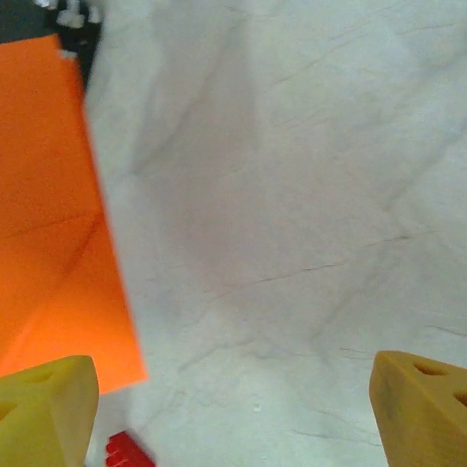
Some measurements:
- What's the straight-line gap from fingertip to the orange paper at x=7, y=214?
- It measures 6.3 in.
